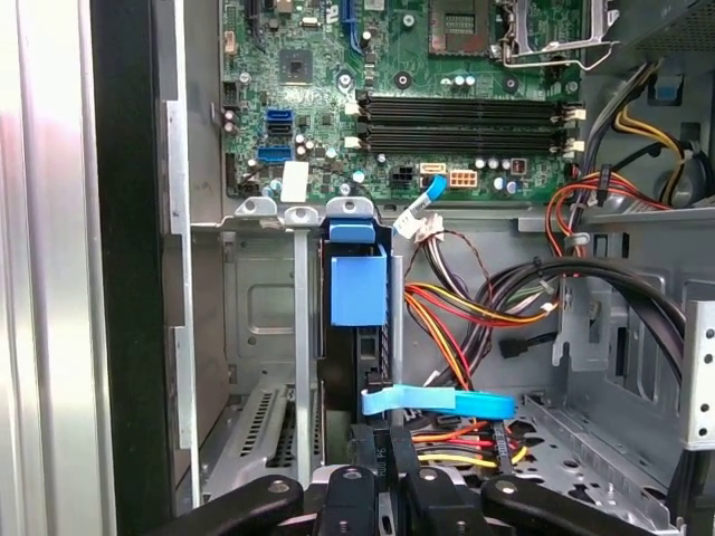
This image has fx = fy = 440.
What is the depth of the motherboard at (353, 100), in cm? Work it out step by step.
Actual span ≈ 23.8 cm
Edges: (222, 100), (577, 101)
Span in pixels = √((577 − 222)² + (101 − 100)²) = 355 px
Depth = focal length × actual span ÷ span in pixels = 440 × 23.8 ÷ 355 = 29.5 cm
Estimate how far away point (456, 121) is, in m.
0.29
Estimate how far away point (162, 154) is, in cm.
14.4
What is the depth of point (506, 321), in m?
0.25
